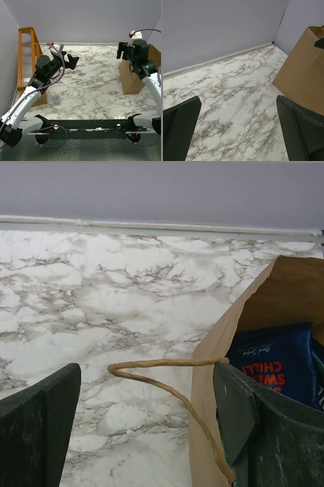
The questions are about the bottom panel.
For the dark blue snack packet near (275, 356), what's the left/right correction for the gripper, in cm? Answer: 15.7 cm to the right or so.
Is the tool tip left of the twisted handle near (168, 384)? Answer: yes
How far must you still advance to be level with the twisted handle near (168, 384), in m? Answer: Still 0.154 m.
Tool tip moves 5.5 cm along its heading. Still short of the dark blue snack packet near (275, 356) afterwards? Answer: yes
